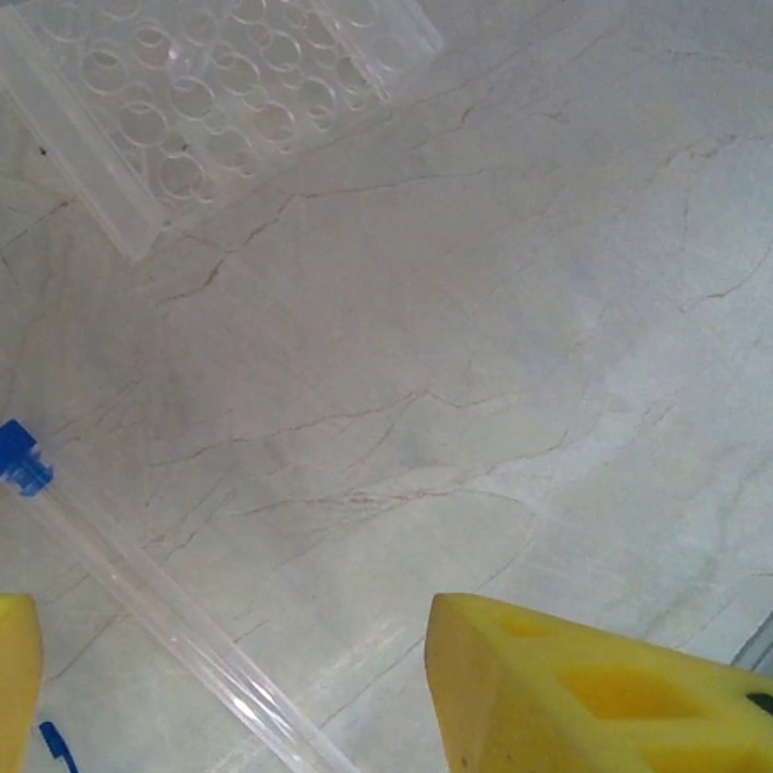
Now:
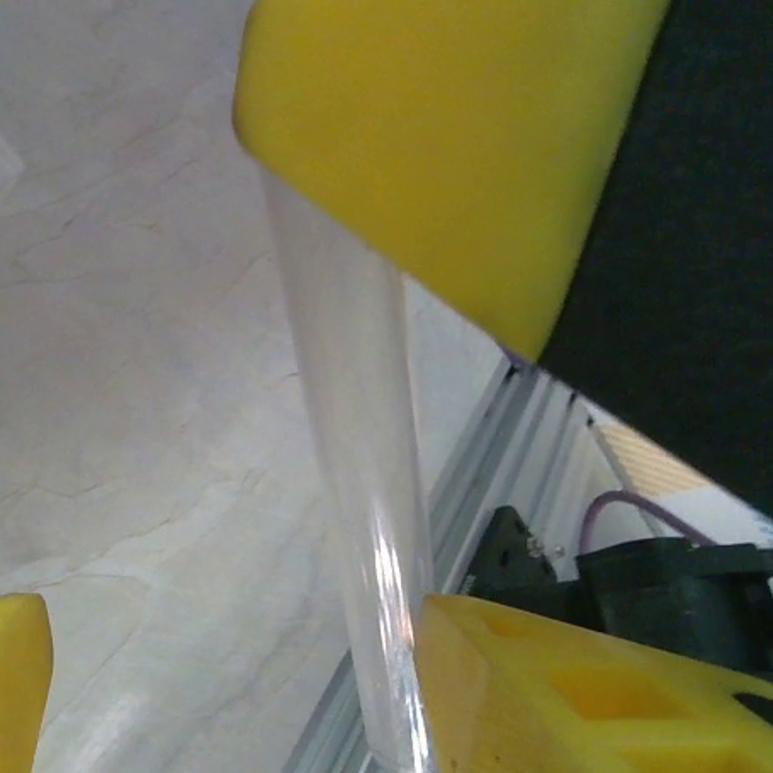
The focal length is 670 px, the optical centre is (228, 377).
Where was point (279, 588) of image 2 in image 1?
[678, 542]
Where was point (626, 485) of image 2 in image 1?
out of view
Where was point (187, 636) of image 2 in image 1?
[571, 573]
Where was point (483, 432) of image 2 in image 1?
out of view
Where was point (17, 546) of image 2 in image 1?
[408, 450]
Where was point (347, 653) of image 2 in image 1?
[755, 633]
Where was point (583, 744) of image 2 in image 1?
on the gripper
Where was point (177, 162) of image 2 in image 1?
[588, 36]
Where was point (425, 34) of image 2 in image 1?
out of view
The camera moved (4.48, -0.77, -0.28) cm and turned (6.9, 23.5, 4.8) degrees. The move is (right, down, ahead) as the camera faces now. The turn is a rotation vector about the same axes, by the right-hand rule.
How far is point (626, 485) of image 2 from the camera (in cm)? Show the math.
In image 1: out of view, so can't triangulate
Depth ≈ 61.9 cm
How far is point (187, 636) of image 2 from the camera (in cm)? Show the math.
In image 1: (571, 573)
Lens distortion: small
Without the rotation = (571, 573) rotated by (-6.9, -23.5, -4.8) degrees = (294, 620)
Shift in x = 294 - 187 = 107 px
Pixels from centre = 294 - 228 = 66 px
Depth = (focal length · move right - pixels from centre · move ahead) / shift = (670 · 4.48 - 66 · (-0.28)) / 107 = (3001.6 - (-18.48)) / 107 = 3020.08 / 107 = 28.2 cm
